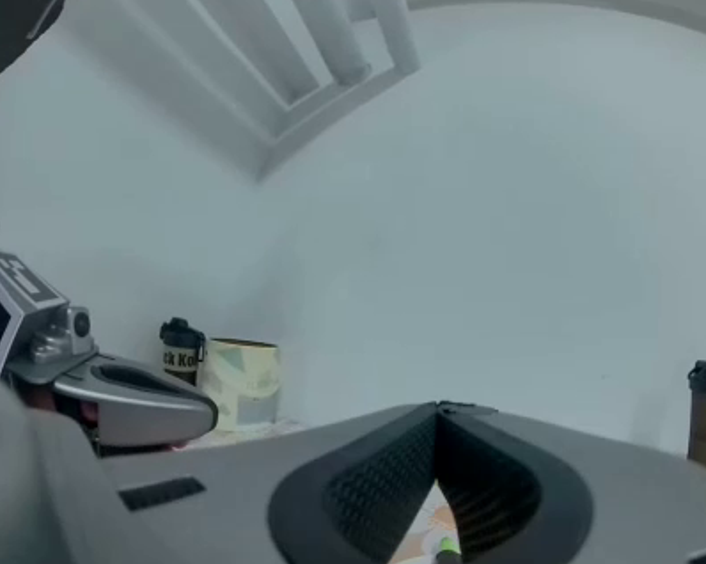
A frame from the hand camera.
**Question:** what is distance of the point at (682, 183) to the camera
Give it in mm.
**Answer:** About 314 mm.

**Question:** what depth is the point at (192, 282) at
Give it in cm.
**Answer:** About 79.8 cm.

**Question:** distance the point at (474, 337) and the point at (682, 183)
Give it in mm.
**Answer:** About 689 mm.

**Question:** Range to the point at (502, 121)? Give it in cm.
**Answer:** About 57.3 cm.

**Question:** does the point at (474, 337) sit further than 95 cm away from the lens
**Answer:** No.

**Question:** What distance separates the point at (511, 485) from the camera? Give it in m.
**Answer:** About 0.056 m.

